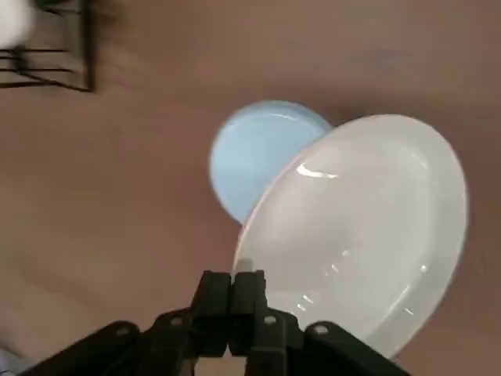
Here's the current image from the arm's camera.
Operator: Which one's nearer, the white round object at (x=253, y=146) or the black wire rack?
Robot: The white round object
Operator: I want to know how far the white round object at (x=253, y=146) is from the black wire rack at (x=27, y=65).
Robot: 36.2 cm
